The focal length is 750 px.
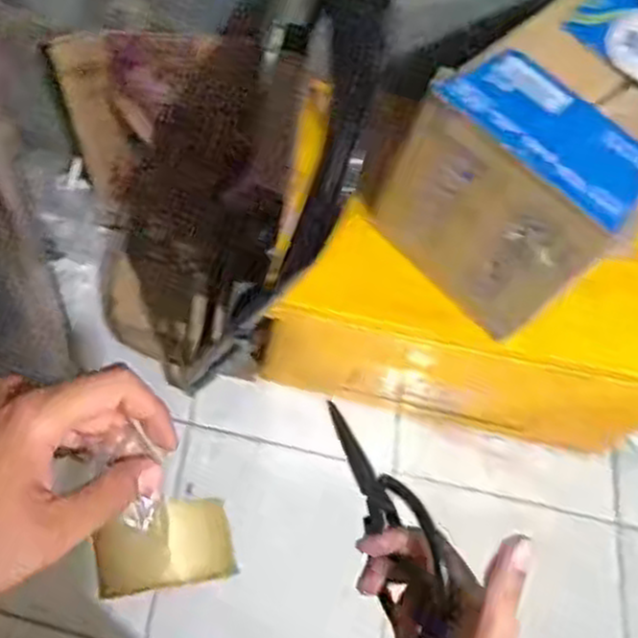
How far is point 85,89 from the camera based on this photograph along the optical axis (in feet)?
4.505

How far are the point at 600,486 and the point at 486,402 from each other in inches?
9.44

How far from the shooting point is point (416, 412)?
63.67 inches

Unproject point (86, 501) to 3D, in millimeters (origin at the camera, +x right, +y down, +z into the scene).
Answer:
(-108, 81, 348)

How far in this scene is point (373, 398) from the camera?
1.639m

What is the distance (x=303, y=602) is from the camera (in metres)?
1.439

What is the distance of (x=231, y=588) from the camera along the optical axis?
1.444 metres

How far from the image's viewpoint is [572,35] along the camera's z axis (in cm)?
99.7

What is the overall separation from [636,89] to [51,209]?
3.629ft

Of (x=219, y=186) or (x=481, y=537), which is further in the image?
(x=481, y=537)

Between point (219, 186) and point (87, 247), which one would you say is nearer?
point (219, 186)

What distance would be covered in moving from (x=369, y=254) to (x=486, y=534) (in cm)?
55.5

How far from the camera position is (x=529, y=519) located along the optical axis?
5.252ft

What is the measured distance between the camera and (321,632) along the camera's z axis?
56.15 inches

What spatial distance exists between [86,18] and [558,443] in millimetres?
1156

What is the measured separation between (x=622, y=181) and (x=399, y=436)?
80.5 cm

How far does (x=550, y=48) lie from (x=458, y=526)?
0.948 m

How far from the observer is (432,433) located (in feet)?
5.289

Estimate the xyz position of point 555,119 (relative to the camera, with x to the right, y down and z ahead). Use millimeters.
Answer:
(267, -244, 948)

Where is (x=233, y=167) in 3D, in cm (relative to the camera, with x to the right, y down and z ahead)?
(-16.7, -29.2, 140.8)
